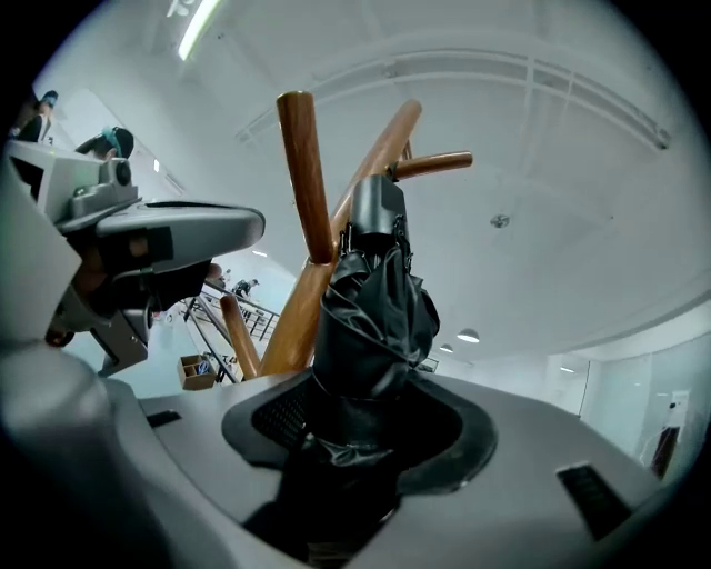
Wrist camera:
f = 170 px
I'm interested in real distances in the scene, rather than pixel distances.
Find the distance between pixel (481,171) and pixel (252,166). Use a full sentence.
Answer: The Euclidean distance from pixel (481,171) to pixel (252,166) measures 369cm.
i need the depth for pixel (499,263)
Use a full sentence.
Answer: Along the camera's viewing axis, pixel (499,263) is 250cm out.
Distance of pixel (481,171) from the lens? Use a full sentence.
Answer: The distance from the camera to pixel (481,171) is 150cm.
Estimate the camera's range to pixel (282,333). Use a full sentence.
Answer: The distance between the lens and pixel (282,333) is 11cm.
Give me the range from the camera to pixel (480,226). Use a full sentence.
Answer: Measured from the camera, pixel (480,226) is 217cm away.
